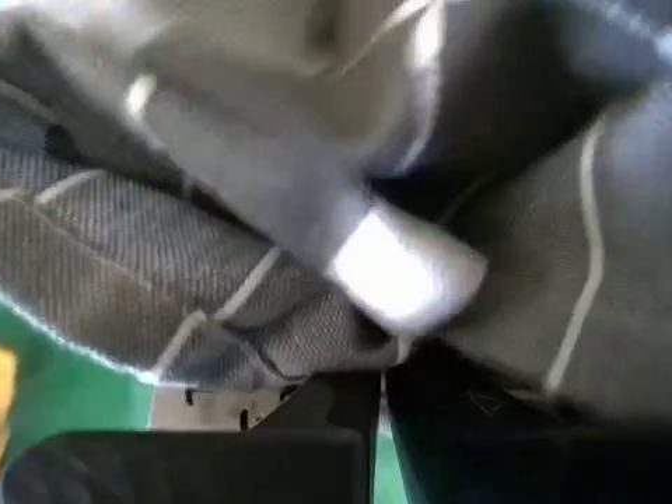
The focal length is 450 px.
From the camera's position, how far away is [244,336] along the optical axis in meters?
0.081

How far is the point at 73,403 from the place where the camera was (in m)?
0.180

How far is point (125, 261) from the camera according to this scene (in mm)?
78

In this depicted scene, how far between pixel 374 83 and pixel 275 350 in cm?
5.0

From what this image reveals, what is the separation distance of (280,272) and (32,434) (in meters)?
0.174

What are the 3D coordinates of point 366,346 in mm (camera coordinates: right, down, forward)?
(5, 17, 83)

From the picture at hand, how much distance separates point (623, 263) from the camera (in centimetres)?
6.8

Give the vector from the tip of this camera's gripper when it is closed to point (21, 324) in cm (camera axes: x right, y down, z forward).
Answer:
(-13.0, 0.7, 6.1)

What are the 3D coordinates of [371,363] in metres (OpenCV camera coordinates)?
(0.006, 0.020, 0.081)

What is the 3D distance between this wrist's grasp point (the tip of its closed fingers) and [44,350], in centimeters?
14.0

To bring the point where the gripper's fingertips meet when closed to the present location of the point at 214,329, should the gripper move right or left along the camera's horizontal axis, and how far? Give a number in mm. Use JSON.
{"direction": "left", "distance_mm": 32}

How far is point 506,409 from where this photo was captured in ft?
0.206

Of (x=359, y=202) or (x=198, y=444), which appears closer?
(x=198, y=444)

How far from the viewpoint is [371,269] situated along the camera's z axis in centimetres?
7.4

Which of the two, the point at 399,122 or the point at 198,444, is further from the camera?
the point at 399,122

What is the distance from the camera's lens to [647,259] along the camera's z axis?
0.219 ft

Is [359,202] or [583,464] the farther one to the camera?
[359,202]

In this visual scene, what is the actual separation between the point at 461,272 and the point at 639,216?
0.028 meters

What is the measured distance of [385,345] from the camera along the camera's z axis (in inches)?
3.25

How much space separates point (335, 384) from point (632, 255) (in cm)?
5.0

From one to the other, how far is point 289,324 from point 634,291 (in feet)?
0.183

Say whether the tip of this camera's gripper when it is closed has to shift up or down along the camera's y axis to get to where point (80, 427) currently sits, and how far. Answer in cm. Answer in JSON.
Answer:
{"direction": "down", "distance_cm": 5.2}

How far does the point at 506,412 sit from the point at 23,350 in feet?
0.605

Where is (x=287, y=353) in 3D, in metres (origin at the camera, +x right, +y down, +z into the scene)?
(-0.009, 0.018, 0.082)

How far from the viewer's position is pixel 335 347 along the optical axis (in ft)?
0.266
